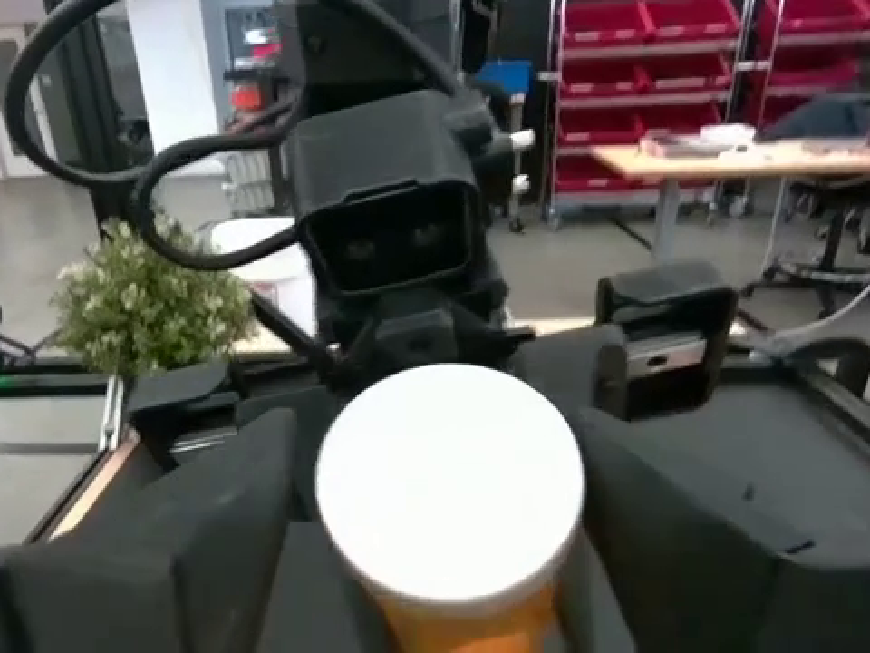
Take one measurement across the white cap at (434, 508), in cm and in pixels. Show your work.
Real size ≈ 3.8 cm
Endpoints: (319, 508), (582, 508)
Size in pixels = 582 − 319 = 263 px
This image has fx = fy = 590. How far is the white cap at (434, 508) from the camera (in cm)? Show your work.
Distance = focal length × real size ÷ size in pixels = 590 × 3.8 ÷ 263 = 8.5 cm
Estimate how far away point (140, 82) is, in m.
3.884
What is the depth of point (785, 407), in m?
0.589
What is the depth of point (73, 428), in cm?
214.7
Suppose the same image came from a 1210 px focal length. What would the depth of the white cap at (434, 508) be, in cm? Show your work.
Distance = focal length × real size ÷ size in pixels = 1210 × 3.8 ÷ 263 = 17.5 cm
